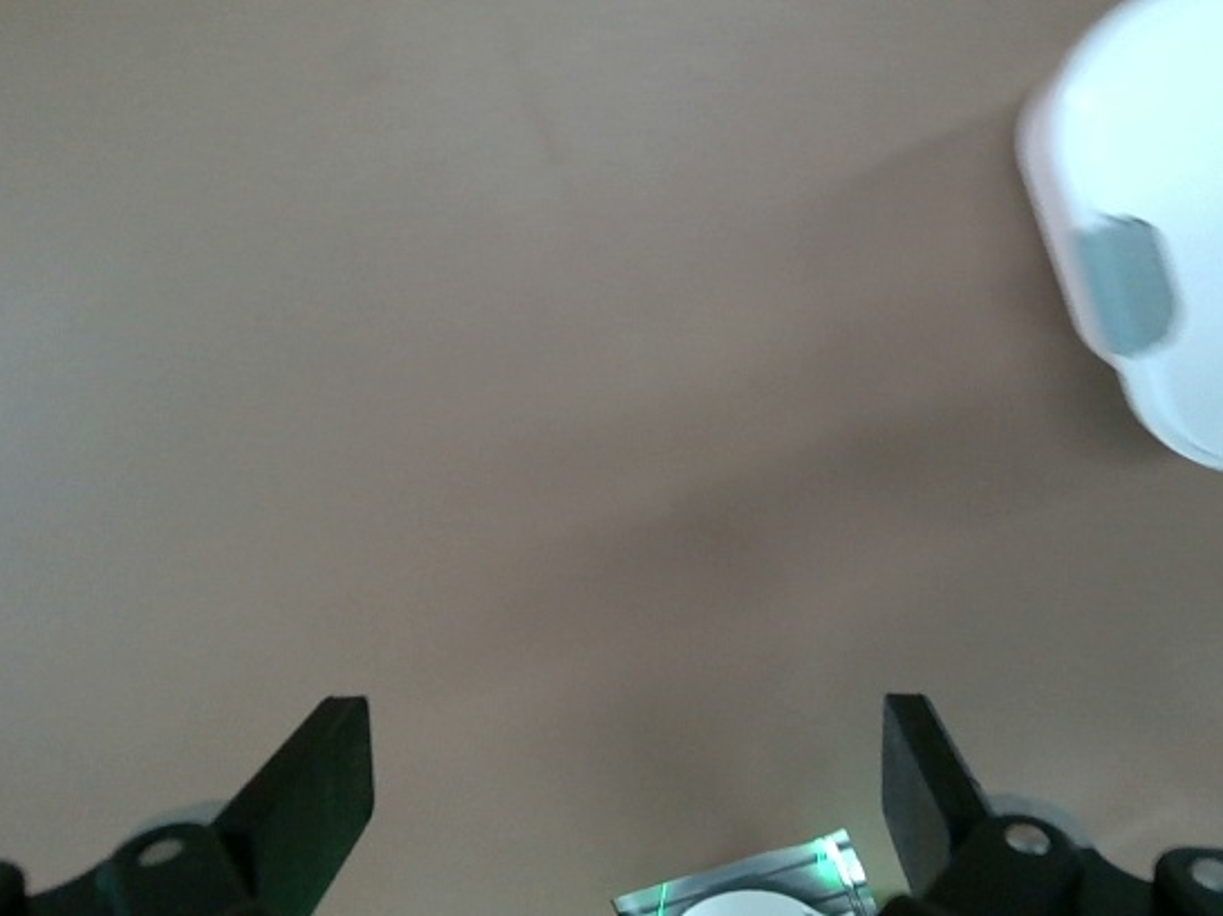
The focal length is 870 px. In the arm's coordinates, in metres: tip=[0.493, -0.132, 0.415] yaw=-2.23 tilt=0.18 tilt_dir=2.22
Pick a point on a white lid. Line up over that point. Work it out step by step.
White lid: at (1206, 148)
Spot straight below the gripper: (695, 319)
Offset right in the image ≈ 0.242 m
Offset up in the image ≈ 0.101 m
Image right, in the arm's axes = (cos(yaw), sin(yaw)) = (cos(-2.23), sin(-2.23)) = (-0.612, -0.790)
Image up, in the arm's axes = (-sin(yaw), cos(yaw)) = (0.790, -0.612)
Move = offset right * image right + offset up * image up = 0.242 * (-0.612, -0.790) + 0.101 * (0.790, -0.612) = (-0.068, -0.253) m
New position = tip + move = (0.493, -0.132) + (-0.068, -0.253) = (0.425, -0.385) m
Distance to move = sqrt((-0.068)^2 + (-0.253)^2) = 0.262 m
Lined up to begin with (within 0.02 m)? 0.262 >= 0.02, so no
